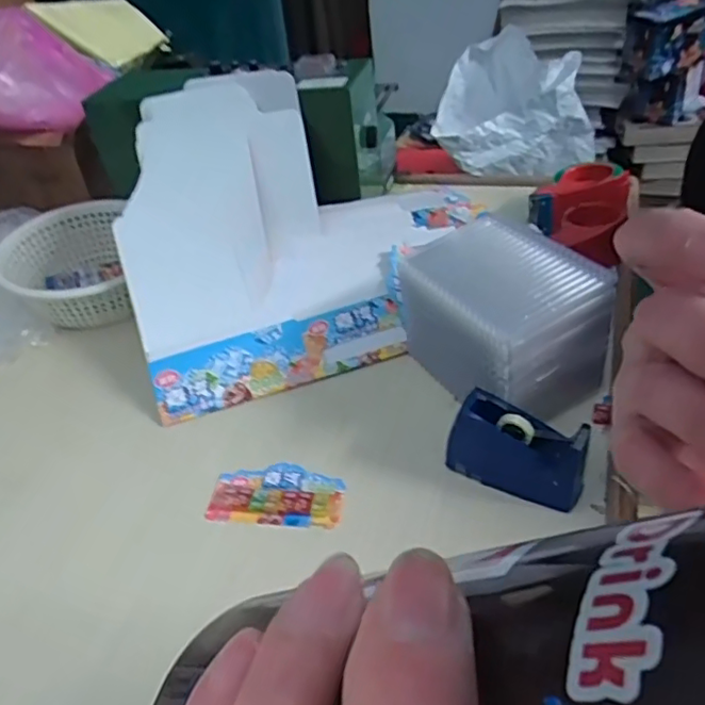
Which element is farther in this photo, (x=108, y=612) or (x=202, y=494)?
(x=202, y=494)

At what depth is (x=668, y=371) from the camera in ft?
0.554

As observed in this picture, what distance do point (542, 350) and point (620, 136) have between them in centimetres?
158.3

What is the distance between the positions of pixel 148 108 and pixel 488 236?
1.673 feet

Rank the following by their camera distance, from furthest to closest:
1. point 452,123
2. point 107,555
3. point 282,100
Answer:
point 452,123, point 282,100, point 107,555

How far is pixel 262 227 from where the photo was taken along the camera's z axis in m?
0.927

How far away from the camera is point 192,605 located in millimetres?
617

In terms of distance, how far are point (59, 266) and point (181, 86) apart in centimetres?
38.6

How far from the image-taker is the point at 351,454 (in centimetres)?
72.9

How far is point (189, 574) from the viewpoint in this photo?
2.102 ft

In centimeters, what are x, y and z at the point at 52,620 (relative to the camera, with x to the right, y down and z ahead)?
(-28.1, 25.1, 59.9)

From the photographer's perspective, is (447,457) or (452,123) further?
(452,123)

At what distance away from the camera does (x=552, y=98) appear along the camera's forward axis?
128.8 cm

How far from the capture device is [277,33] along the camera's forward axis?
171.2cm

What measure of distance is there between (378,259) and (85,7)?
820mm

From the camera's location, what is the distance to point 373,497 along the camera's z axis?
2.233ft

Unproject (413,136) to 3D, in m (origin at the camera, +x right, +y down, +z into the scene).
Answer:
(0.224, -0.788, 2.335)

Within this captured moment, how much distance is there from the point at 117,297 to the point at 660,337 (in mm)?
865

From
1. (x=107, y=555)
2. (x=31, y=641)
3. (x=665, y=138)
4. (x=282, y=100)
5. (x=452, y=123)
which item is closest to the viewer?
(x=31, y=641)

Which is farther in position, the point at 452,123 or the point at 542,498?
the point at 452,123

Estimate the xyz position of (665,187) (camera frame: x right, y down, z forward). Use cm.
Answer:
(97.1, -51.1, 198.4)

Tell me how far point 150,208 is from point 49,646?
0.558 m

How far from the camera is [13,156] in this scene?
115.8 cm
